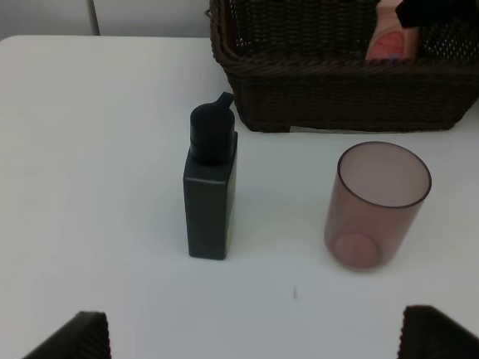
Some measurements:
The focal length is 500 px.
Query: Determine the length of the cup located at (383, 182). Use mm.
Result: Maybe 106 mm.
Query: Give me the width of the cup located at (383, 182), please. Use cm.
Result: I'd estimate 6.4 cm.
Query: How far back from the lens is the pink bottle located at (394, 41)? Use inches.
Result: 20.4 in from the camera.
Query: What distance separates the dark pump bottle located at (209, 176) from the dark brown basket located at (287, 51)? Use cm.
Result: Approximately 33.5 cm.
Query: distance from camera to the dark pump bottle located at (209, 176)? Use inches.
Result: Estimated at 14.4 in.
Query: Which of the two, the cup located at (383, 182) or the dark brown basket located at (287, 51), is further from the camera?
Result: The dark brown basket is farther.
